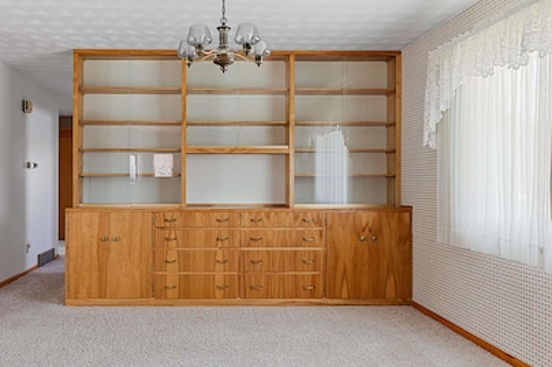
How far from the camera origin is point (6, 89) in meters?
5.42

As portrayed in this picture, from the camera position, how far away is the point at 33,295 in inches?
196

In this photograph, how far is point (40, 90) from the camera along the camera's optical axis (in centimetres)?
651

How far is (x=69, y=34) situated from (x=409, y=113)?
3.26 m

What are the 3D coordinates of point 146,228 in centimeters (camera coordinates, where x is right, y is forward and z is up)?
(-124, 475, -43)

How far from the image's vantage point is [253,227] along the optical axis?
4.86 metres

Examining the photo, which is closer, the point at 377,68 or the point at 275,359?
the point at 275,359

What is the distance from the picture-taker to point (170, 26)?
4.21 m

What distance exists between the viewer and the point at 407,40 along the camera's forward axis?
4897 millimetres

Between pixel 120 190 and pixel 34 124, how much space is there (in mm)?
2214

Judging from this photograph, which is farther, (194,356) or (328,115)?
(328,115)

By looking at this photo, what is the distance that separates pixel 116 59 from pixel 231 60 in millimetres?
2411

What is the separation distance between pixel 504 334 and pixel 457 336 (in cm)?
55

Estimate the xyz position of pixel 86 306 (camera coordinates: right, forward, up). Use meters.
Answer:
(-1.78, 4.61, -1.16)

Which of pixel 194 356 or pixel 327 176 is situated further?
pixel 327 176

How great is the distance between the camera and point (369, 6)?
12.9 ft

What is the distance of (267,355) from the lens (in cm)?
342

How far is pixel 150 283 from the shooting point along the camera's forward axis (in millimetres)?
4738

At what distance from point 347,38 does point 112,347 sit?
11.0ft

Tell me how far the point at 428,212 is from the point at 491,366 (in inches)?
63.0

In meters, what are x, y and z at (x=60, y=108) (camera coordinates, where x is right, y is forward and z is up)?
(-3.75, 8.49, 1.31)
